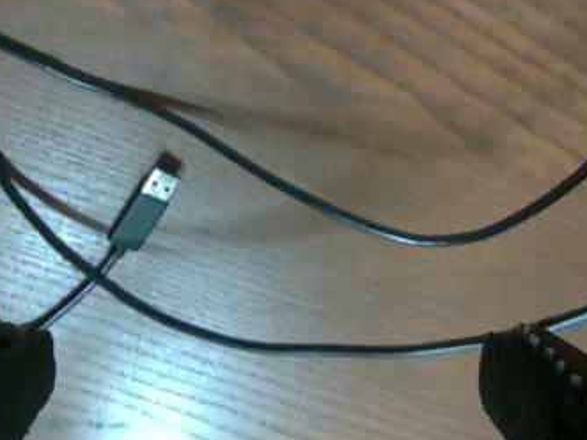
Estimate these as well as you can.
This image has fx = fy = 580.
Is the black USB plug at column 146, row 206 positioned less than 9 cm from the arm's fingertips? Yes or no?
Answer:
No
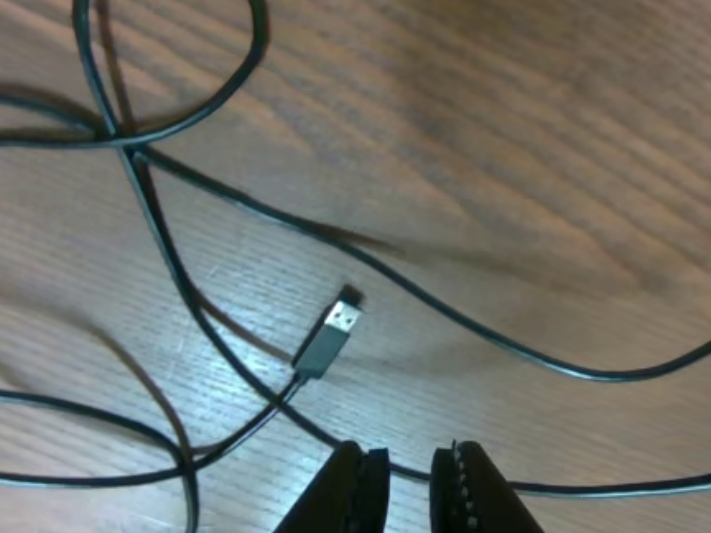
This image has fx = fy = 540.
Is the black USB plug at column 328, row 336 positioned less than 9.8 cm from the arm's fingertips? Yes or no?
Answer:
No
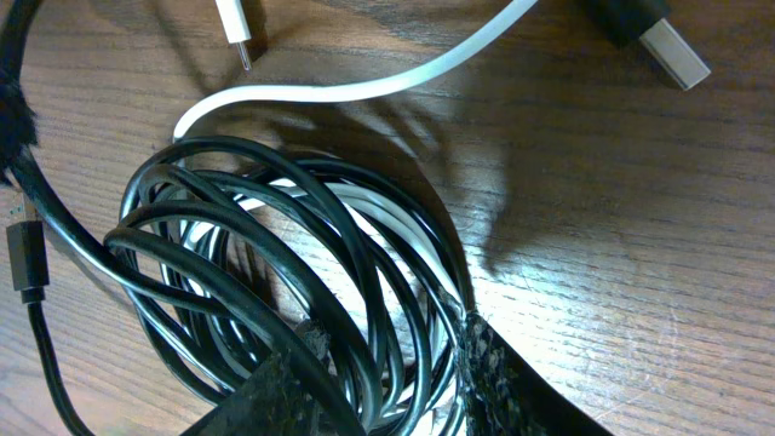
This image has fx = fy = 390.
Is the black USB plug at column 631, row 18 positioned less than 7 cm from the arm's fingertips? Yes or no?
Answer:
No
